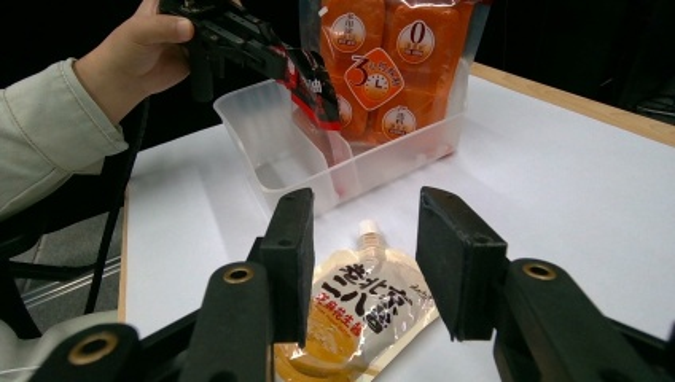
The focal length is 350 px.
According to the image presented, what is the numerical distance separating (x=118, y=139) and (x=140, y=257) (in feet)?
0.425

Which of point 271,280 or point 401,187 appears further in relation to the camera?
point 401,187

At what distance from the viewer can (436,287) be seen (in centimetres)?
9.0

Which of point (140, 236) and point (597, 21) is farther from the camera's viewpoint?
point (597, 21)

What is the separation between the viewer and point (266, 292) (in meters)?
0.064

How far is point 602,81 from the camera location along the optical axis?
53.85 inches

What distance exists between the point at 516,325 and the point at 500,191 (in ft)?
0.923

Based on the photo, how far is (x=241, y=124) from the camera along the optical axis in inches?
14.95

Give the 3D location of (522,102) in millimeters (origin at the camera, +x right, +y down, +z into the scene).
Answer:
(237, -112, 438)

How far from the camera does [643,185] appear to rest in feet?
0.975

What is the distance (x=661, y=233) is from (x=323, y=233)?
26.1 cm

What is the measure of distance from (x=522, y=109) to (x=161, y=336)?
1.521ft

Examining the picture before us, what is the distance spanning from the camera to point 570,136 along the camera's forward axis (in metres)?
0.367

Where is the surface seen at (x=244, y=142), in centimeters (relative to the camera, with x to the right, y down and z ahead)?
(-10.5, -5.5, 39.2)

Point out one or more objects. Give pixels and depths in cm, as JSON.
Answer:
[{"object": "spouted pouch", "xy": [358, 311], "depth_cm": 22.7}]

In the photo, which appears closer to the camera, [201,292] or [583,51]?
[201,292]

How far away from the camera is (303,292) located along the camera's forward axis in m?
0.077

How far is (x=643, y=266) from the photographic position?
0.782ft
